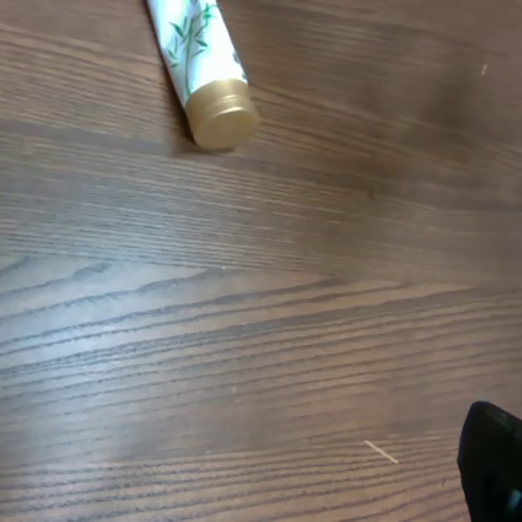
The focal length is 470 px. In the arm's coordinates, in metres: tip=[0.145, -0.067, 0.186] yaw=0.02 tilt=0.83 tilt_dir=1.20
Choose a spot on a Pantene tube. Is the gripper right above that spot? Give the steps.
Pantene tube: pixel (195, 42)
Where the gripper would land: (69, 411)
Error right in the image ≈ 0.058 m
Error up in the image ≈ 0.249 m
Image right, in the arm's axes = (cos(yaw), sin(yaw)) = (cos(0.02), sin(0.02)) = (1.000, 0.020)
Image up, in the arm's axes = (-sin(yaw), cos(yaw)) = (-0.020, 1.000)
Move = error right · image right + error up · image up = 0.058 · (1.000, 0.020) + 0.249 · (-0.020, 1.000) = (0.053, 0.250) m
Goal = tip + move = (0.145, -0.067) + (0.053, 0.250) = (0.198, 0.183) m
Length of the move = √(0.053² + 0.250²) = 0.256 m
Lined up (within 0.02 m)? 0.256 ≥ 0.02, so no
